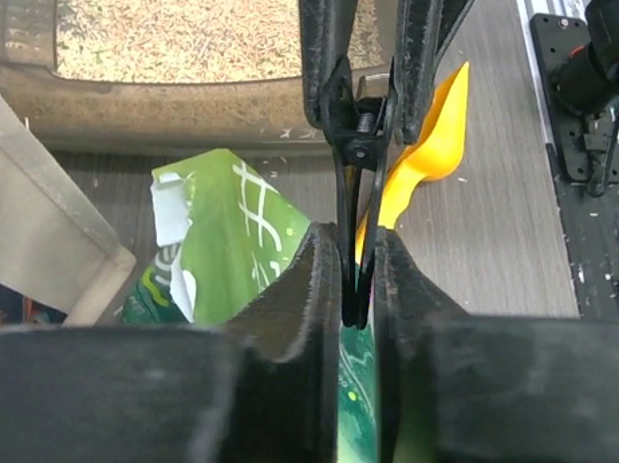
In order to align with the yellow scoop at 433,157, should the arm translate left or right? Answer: right
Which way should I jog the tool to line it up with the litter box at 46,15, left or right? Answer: left
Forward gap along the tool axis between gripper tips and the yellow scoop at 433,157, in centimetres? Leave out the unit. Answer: 20.0
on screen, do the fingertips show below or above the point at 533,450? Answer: Above.
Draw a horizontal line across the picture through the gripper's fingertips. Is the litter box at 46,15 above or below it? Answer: Above.
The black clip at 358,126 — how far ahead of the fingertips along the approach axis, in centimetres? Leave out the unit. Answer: 2.1
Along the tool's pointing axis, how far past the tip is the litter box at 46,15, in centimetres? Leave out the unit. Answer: 23.4
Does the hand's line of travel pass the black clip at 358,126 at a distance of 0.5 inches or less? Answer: No.
